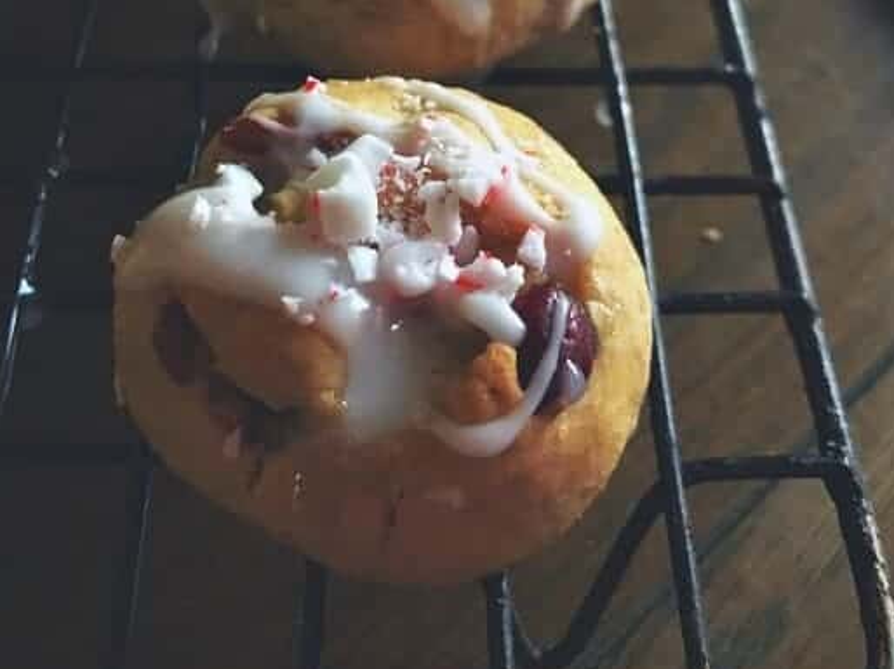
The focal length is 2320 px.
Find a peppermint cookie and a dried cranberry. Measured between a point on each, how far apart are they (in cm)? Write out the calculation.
Peppermint cookie: pixel (385, 329), depth ≈ 22.4 cm
Dried cranberry: pixel (540, 336), depth ≈ 22.5 cm
Gap in the image plane ≈ 1.5 cm
Depth gap = 22.5 − 22.4 = 0.1 cm
Distance = √(gap in the image plane² + depth gap²) = √(1.5² + 0.1²) = 1.5 cm
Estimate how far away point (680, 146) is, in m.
0.293
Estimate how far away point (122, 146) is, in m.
0.281
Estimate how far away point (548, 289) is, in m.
0.229
